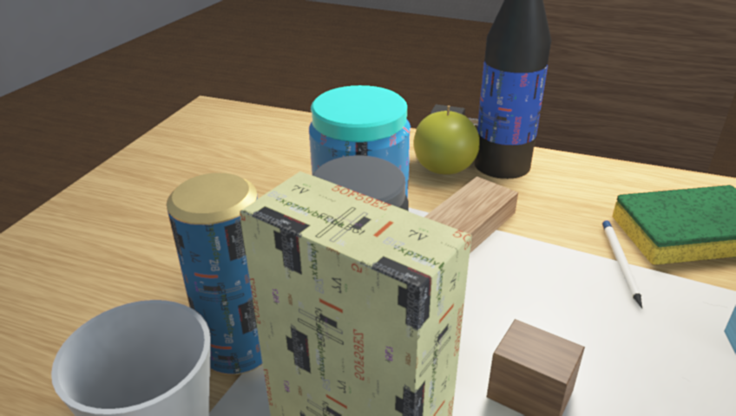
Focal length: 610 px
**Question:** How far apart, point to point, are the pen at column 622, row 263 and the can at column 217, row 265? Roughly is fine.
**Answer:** Approximately 33 centimetres.

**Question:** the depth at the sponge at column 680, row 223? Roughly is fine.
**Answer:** I'd estimate 52 centimetres.

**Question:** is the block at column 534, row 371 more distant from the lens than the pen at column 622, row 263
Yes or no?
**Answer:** No

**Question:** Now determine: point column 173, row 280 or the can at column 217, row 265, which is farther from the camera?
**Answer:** The more distant is point column 173, row 280.

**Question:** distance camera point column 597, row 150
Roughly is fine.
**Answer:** It's 167 centimetres away.

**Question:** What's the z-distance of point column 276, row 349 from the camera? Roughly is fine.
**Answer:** Close to 32 centimetres.

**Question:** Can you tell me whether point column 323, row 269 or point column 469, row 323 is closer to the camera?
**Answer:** Looks like point column 323, row 269.

